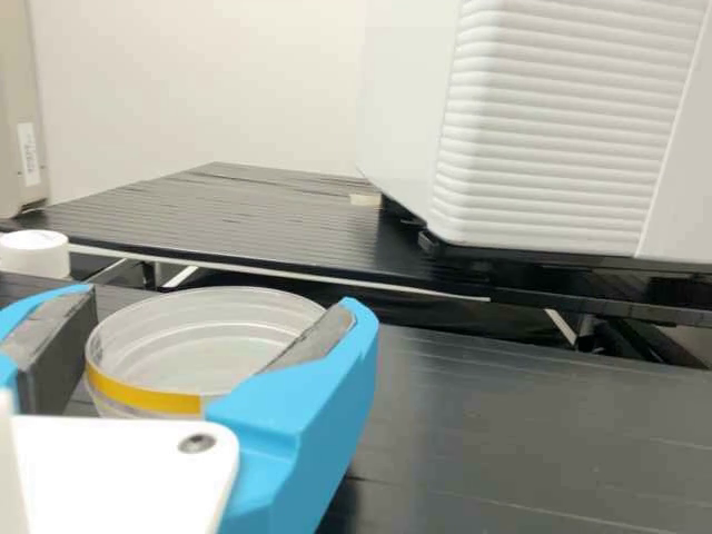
[INFO] the point at (x=409, y=393) camera depth: 209 mm
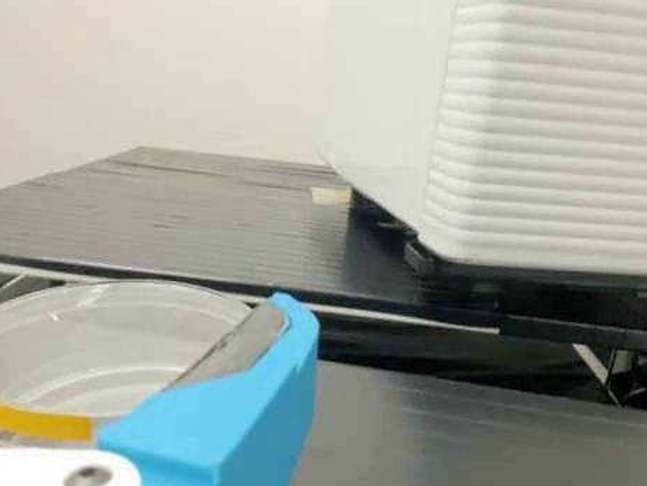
[INFO] the point at (x=185, y=271) camera depth: 382 mm
